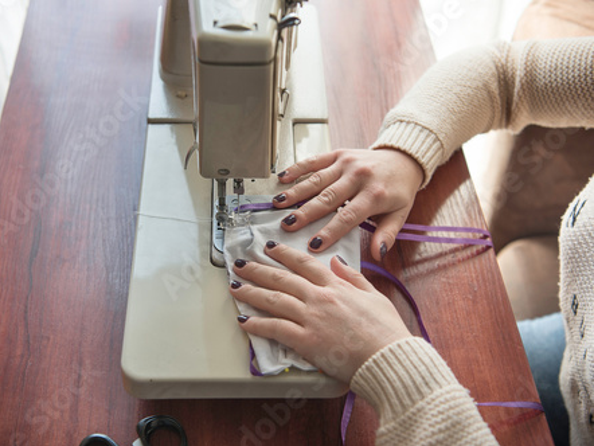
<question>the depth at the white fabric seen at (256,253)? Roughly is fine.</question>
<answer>31 inches.</answer>
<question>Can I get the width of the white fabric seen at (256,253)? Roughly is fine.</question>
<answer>5 inches.</answer>
